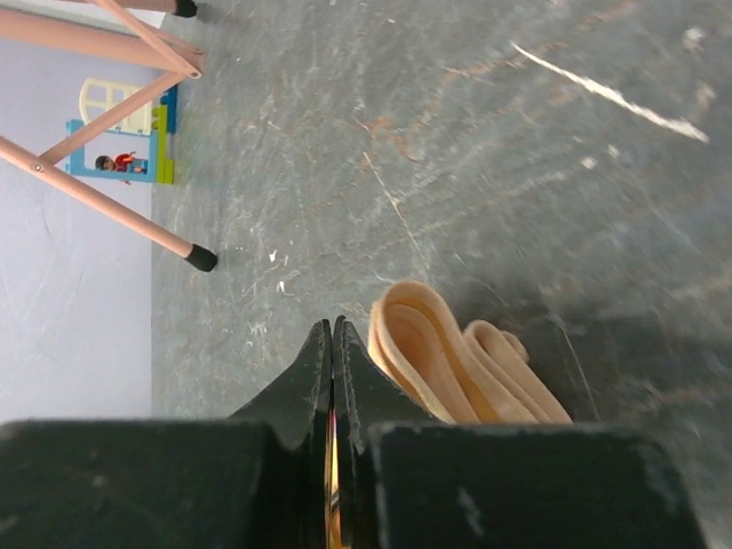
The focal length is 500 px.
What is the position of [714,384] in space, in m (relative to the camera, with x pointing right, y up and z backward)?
(0.077, -0.024, -0.112)

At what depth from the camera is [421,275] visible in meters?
0.198

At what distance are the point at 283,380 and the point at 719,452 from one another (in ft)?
0.316

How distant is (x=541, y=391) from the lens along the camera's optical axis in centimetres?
14.5

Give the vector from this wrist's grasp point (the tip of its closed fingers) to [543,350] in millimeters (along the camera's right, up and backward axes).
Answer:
(62, -5, 0)

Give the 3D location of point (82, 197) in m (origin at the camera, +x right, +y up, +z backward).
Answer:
(-0.220, 0.060, -0.371)

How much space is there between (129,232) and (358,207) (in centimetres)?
68.0

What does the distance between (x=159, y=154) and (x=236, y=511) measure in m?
0.644

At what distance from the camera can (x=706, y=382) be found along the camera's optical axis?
11.4 centimetres

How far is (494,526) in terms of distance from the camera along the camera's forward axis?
0.100 feet

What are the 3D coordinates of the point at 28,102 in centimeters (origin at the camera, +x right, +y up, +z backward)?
(-51.5, 26.3, -72.2)

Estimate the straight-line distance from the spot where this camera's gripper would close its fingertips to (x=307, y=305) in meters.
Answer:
0.137

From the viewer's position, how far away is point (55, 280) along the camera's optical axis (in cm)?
74.3

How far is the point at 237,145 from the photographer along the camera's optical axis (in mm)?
394

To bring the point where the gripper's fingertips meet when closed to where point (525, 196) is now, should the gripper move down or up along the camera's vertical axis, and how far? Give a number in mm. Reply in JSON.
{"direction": "up", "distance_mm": 42}

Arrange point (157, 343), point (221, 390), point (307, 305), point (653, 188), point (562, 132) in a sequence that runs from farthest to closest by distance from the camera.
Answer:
1. point (157, 343)
2. point (221, 390)
3. point (307, 305)
4. point (562, 132)
5. point (653, 188)

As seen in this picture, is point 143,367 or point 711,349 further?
point 143,367

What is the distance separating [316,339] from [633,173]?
90 millimetres

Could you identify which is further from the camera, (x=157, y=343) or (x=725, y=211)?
(x=157, y=343)

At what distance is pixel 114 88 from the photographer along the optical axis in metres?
0.558

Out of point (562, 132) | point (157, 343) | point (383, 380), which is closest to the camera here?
point (383, 380)

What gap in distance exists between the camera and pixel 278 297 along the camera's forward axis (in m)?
0.319

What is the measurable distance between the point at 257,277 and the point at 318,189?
0.351 feet

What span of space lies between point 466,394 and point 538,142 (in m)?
0.078

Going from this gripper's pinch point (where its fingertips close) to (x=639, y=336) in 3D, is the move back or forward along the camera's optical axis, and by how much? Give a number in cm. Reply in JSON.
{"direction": "back", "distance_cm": 2.3}

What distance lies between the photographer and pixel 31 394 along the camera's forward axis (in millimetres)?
727
